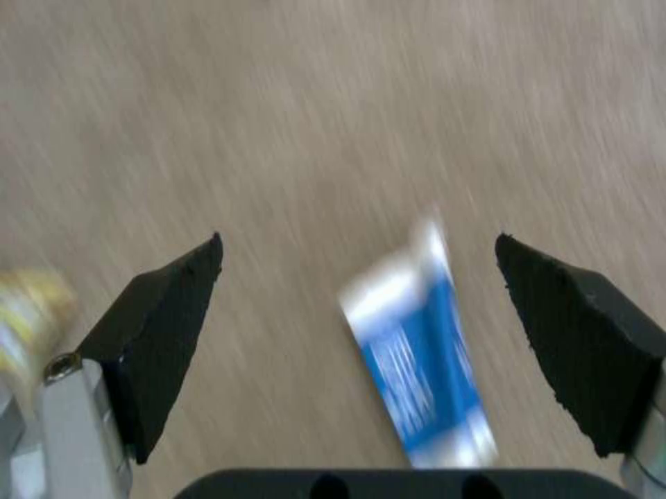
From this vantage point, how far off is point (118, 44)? about 38.8 cm
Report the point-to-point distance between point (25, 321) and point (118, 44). about 24.7 cm
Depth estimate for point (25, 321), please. about 29.5 cm
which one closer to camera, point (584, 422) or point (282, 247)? point (584, 422)
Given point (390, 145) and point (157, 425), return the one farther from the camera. point (390, 145)
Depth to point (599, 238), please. about 28.7 cm
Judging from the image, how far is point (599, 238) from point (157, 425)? about 34.3 cm
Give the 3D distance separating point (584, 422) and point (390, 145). about 26.6 cm
